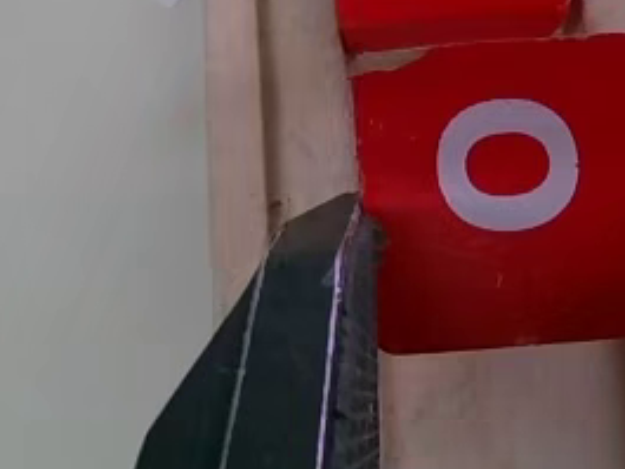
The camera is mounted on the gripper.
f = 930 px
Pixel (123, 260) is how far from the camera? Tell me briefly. The camera is 4.8 inches from pixel (123, 260).
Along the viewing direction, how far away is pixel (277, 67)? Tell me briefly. It's roughly 4.8 inches from the lens.
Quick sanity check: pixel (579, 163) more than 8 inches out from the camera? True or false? false
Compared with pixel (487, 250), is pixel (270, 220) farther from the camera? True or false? true
